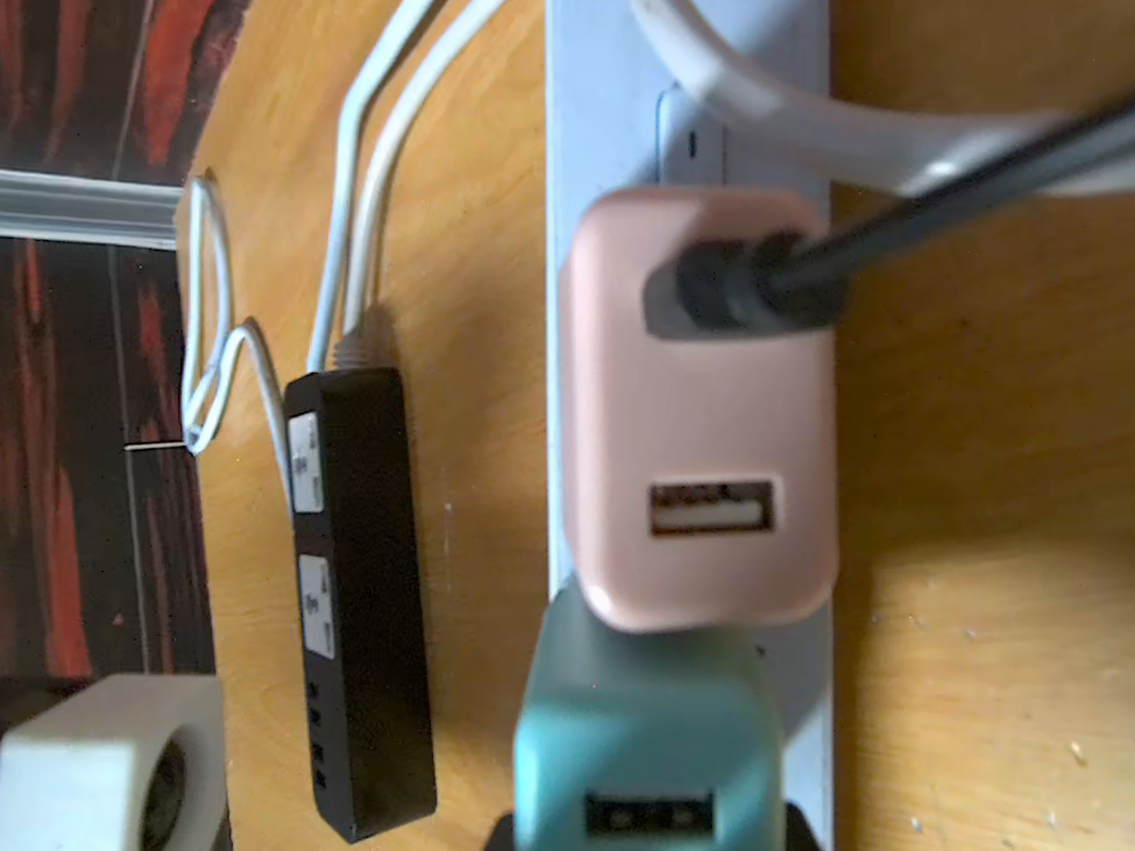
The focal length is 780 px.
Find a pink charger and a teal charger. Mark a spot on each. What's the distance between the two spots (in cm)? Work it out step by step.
Pink charger: pixel (697, 425), depth ~ 7.6 cm
Teal charger: pixel (666, 788), depth ~ 7.2 cm
Gap across the image ~ 3.1 cm
Depth gap = 7.6 - 7.2 = 0.4 cm
Straight-line distance = sqrt(gap across the image**2 + depth gap**2) = sqrt(3.1**2 + 0.4**2) = 3.1 cm
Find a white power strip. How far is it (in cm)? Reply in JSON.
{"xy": [659, 143], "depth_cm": 11.6}
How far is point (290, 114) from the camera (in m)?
0.390
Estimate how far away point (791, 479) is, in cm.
7.6
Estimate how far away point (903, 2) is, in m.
0.126
